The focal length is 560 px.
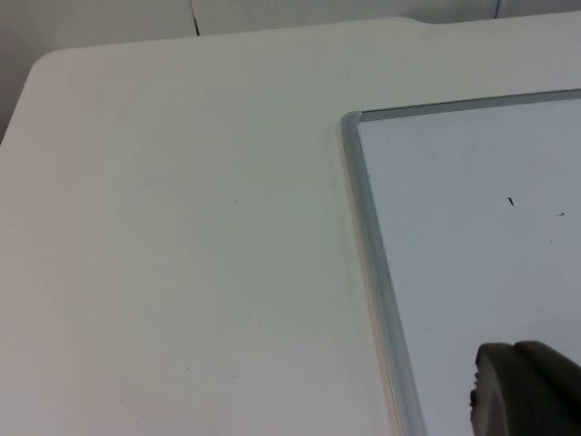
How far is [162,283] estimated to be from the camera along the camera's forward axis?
18.33 inches

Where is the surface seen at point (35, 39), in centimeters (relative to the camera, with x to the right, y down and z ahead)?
(-31.7, -22.1, 70.6)

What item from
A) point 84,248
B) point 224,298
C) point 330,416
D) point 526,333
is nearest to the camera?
point 330,416

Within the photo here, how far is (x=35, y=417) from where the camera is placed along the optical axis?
0.39 m

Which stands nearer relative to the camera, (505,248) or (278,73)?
(505,248)

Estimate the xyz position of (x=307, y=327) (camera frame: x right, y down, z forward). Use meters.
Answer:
(0.013, 0.084, 0.429)

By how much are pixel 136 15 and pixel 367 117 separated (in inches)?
12.74

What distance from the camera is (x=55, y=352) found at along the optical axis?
42.7 centimetres

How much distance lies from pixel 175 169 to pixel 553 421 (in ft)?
1.66

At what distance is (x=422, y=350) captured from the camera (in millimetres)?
408

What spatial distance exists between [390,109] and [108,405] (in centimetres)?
39.8

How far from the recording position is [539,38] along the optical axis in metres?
0.68

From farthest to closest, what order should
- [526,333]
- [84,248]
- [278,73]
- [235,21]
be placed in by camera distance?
1. [235,21]
2. [278,73]
3. [84,248]
4. [526,333]

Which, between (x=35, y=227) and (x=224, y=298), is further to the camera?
(x=35, y=227)

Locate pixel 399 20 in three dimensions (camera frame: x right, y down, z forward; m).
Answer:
(0.141, -0.256, 0.733)

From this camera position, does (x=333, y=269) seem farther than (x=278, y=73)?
No

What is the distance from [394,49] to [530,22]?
18.2 cm

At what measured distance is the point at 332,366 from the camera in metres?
0.41

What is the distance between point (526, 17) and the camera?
718 mm

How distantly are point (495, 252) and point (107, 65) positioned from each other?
507 mm

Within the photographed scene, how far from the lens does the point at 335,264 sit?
46.9cm

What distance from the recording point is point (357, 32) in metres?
0.72

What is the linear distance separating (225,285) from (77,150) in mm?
246
